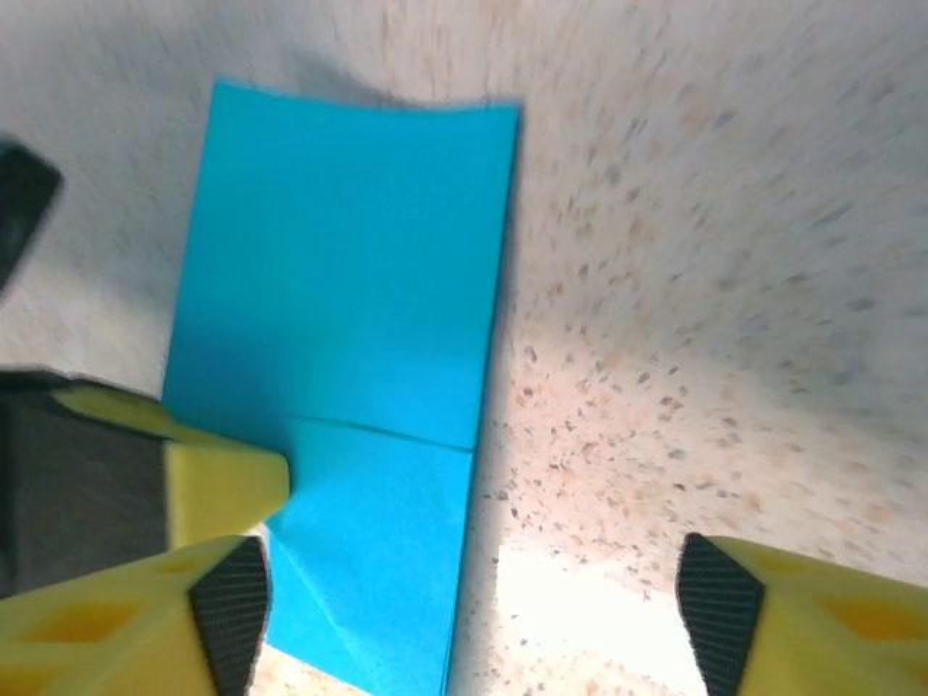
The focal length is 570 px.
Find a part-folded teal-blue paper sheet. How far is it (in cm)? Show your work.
Pixel: (334, 319)
Opposite edges: (289, 653), (360, 108)
Size in the image = √((360 - 289)² + (653 - 108)²) = 550 px
Physical size ≈ 18.0 cm
Depth = focal length · physical size / size in the image = 570 · 18.0 / 550 = 18.7 cm
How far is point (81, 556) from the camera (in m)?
0.132
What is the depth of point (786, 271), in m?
0.128
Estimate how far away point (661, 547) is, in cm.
14.4
